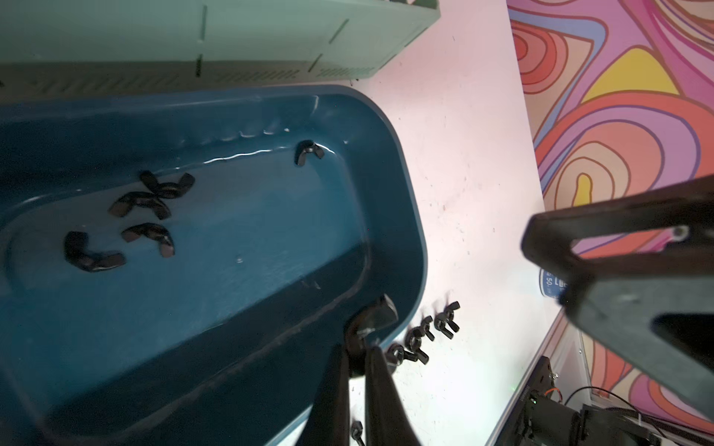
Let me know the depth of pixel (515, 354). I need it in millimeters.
412mm
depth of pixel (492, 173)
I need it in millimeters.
393mm
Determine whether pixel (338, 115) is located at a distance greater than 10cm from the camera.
Yes
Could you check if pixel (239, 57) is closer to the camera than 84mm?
No
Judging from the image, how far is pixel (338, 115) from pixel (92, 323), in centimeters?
18.8cm
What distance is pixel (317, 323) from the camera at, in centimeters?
20.6cm
